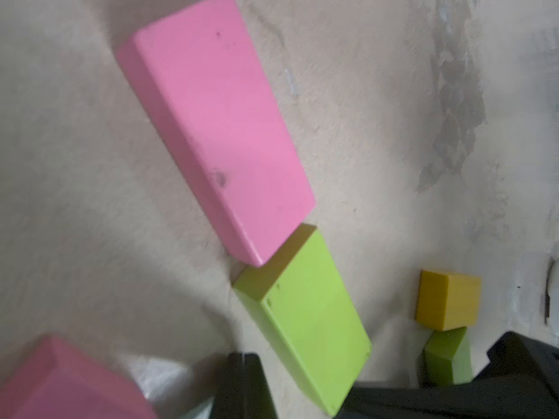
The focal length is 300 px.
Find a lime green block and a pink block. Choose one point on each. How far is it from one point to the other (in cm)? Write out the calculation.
Lime green block: pixel (448, 351), depth ~ 17.0 cm
Pink block: pixel (189, 63), depth ~ 6.5 cm
Gap in the image plane ~ 16.6 cm
Depth gap = 17.0 - 6.5 = 10.5 cm
Distance = sqrt(gap in the image plane**2 + depth gap**2) = sqrt(16.6**2 + 10.5**2) = 19.6 cm
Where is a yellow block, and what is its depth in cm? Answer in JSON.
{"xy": [448, 302], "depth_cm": 16.1}
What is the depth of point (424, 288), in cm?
16.6
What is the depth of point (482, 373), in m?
0.143
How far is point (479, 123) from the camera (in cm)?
21.9
